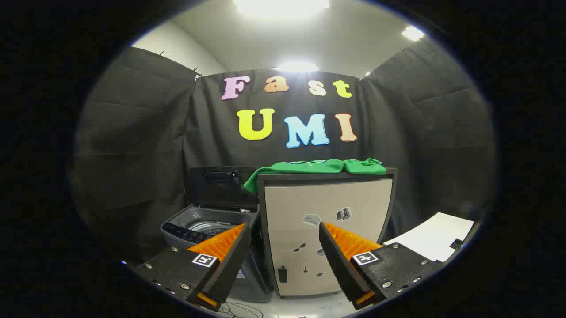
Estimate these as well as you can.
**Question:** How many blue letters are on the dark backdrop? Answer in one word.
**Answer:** One

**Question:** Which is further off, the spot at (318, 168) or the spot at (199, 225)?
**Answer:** The spot at (199, 225).

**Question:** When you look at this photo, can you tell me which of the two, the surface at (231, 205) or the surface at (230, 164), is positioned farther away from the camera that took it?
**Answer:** The surface at (230, 164).

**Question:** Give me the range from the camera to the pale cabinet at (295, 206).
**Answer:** 34.8 centimetres.

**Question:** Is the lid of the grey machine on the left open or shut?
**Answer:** The lid is open.

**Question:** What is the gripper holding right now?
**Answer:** The gripper isn't holding anything.

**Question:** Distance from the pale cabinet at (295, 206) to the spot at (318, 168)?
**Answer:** 12.8 centimetres.

